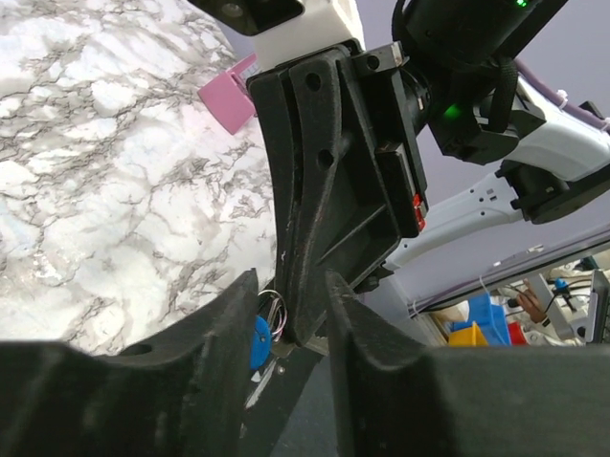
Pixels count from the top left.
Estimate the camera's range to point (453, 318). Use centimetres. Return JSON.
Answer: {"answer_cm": 102.0}
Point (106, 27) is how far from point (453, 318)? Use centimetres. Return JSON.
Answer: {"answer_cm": 100.2}
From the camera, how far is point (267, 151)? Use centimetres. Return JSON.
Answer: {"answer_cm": 18.2}
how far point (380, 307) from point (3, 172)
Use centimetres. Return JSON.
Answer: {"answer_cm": 67.5}
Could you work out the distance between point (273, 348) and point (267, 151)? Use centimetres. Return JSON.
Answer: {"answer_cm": 9.1}
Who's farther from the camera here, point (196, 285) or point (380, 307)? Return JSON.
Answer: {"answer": "point (380, 307)"}
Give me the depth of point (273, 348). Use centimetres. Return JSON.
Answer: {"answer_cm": 15.4}
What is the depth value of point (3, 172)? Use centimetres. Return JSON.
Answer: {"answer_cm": 35.2}
